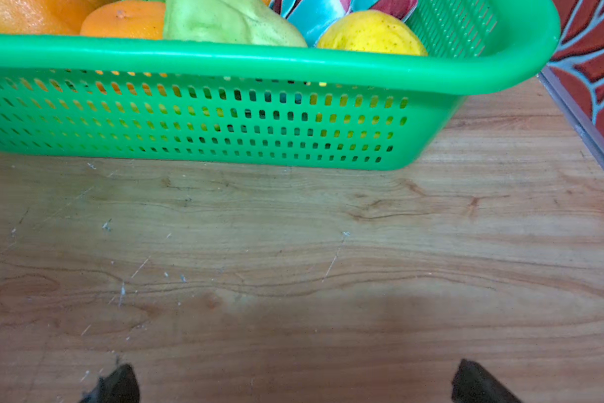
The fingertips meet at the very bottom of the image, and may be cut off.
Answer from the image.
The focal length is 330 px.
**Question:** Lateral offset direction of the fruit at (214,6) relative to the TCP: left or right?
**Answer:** Left!

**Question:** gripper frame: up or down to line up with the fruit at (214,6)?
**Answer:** The gripper should go up.

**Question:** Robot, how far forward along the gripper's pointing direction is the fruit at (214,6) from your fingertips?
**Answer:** Around 15 centimeters forward.

